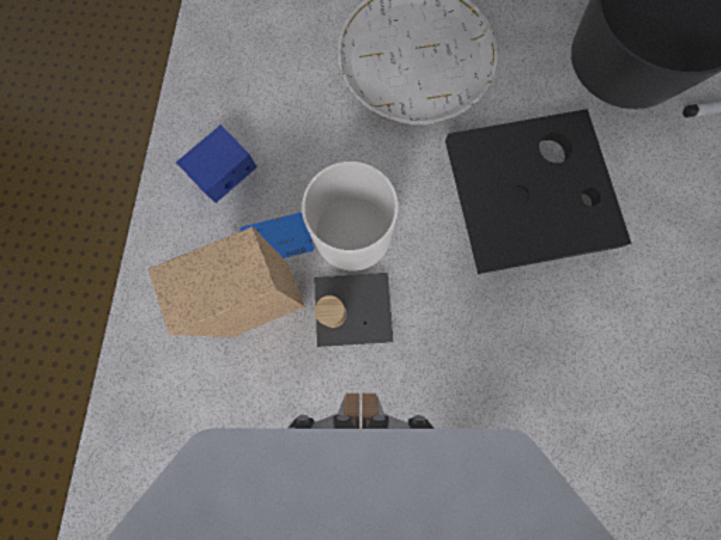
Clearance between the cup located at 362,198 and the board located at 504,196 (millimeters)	94
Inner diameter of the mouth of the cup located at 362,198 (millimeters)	92
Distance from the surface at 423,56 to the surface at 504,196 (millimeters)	227
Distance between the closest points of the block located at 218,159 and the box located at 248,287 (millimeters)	110
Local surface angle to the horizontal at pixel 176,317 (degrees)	0
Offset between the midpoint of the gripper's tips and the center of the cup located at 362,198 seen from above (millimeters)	167
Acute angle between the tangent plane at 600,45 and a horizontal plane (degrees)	81
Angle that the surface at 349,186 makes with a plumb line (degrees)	0
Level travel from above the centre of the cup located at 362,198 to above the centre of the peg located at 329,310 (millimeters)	105
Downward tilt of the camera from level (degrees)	79
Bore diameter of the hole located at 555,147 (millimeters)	41
